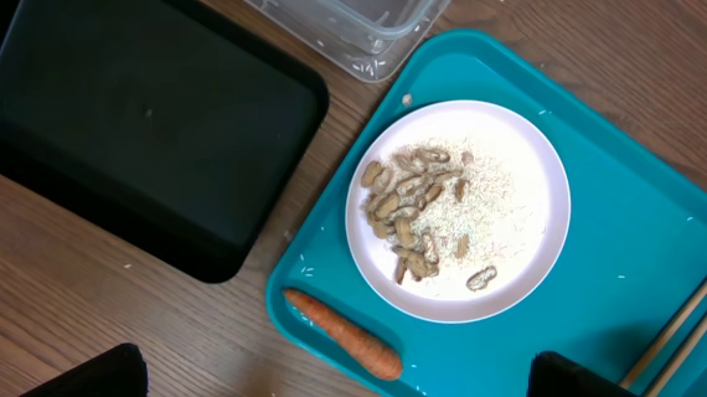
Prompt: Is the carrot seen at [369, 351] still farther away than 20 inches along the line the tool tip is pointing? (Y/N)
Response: N

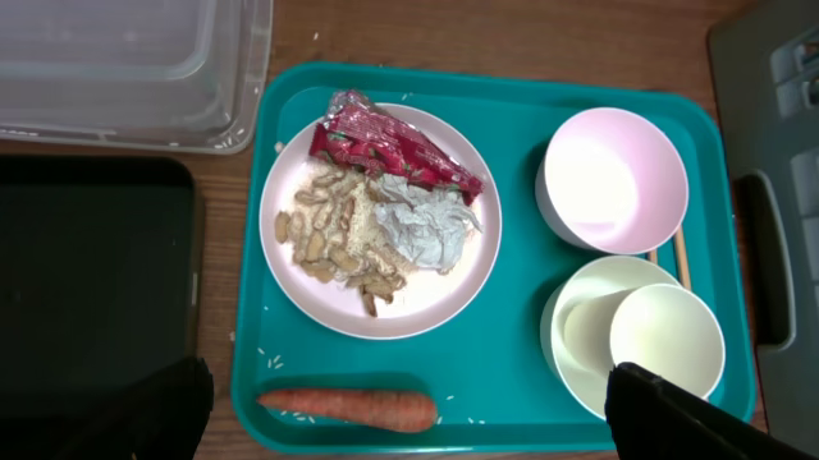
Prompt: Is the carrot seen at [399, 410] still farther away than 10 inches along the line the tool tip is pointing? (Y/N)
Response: N

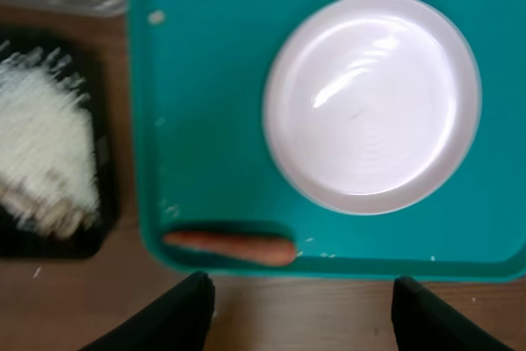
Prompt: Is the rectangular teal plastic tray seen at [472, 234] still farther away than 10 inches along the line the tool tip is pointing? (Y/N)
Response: N

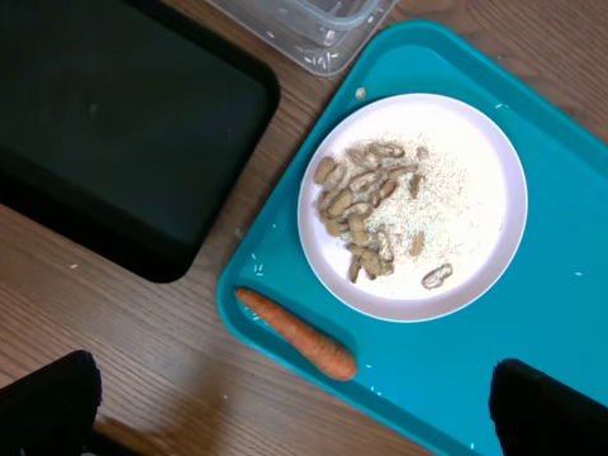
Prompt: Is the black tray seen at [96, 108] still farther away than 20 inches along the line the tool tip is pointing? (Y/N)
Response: N

